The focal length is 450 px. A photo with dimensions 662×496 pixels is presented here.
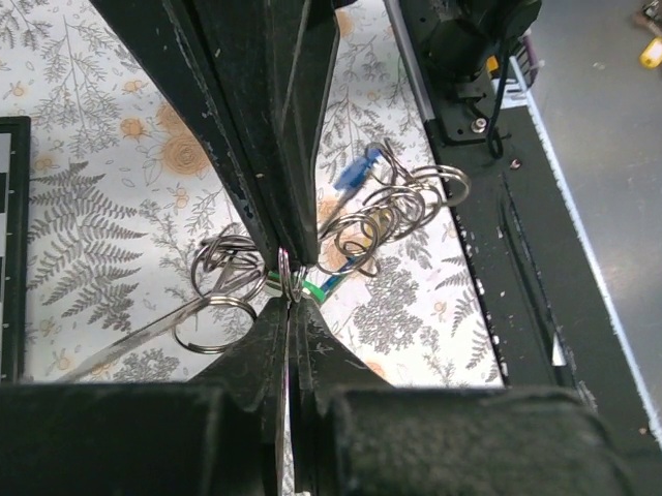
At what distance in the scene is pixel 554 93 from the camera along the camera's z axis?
1.655 feet

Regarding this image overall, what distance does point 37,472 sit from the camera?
0.028 metres

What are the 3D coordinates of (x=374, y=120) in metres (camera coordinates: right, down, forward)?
(0.043, -0.127, 0.448)

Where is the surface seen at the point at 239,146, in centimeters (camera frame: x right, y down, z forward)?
(-2.1, -2.3, 10.0)

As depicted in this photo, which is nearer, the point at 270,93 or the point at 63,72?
the point at 270,93

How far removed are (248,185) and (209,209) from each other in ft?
0.963

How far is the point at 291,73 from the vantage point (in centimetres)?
10.7

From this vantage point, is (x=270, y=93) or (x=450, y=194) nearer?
(x=270, y=93)

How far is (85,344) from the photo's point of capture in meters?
0.328

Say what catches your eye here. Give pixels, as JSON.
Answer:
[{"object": "keyring", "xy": [281, 274]}]

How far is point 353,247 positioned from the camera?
1.300 feet

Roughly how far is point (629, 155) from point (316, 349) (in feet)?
1.735

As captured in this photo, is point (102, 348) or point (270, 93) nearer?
point (270, 93)

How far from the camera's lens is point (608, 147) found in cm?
49.4

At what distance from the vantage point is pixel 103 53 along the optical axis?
410mm

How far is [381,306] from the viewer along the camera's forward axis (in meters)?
0.387

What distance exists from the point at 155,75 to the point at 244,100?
0.064 feet

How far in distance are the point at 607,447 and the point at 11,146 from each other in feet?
1.412
